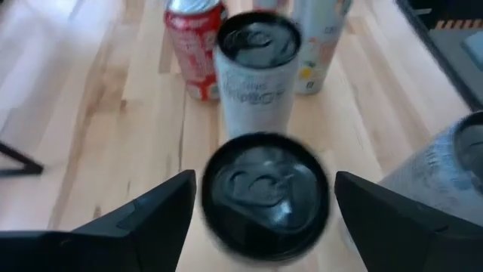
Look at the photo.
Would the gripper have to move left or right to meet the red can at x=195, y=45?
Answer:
left
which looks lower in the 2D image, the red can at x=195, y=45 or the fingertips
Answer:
the fingertips
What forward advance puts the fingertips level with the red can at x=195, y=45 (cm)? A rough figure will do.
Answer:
about 16 cm
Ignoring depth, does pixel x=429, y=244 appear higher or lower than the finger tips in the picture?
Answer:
lower
